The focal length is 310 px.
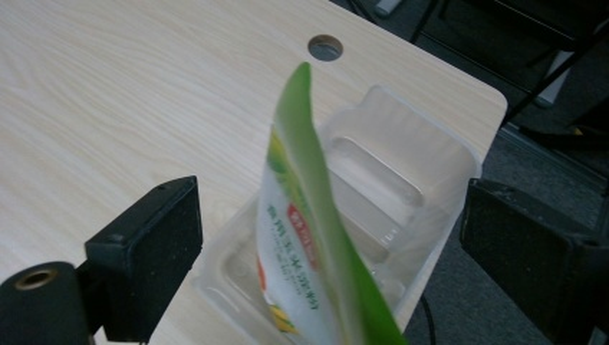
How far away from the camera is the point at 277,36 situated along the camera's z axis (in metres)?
0.431

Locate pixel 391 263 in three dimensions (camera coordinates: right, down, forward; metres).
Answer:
(0.088, 0.091, 0.312)

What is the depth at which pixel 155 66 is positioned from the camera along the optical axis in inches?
15.56

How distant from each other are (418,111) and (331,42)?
0.206 m

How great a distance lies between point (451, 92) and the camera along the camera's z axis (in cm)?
41.4

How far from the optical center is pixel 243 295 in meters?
0.297

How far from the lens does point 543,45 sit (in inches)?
52.21

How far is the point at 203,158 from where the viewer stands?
0.350m

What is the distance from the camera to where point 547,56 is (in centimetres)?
128.4

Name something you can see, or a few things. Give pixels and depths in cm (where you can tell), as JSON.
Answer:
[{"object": "pouch", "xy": [302, 237]}, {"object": "bin", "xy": [402, 178], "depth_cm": 35.4}]

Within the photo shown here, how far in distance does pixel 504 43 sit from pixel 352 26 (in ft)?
4.004

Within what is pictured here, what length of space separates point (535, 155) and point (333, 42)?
3.514 ft

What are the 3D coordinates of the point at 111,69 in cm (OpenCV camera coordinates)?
(-24.1, -13.0, 38.9)

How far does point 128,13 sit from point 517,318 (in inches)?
48.09

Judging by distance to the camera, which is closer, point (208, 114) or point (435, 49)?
point (208, 114)

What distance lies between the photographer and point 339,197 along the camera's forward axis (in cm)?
34.4

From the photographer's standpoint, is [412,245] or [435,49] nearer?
[412,245]

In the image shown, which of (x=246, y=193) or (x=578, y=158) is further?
(x=578, y=158)
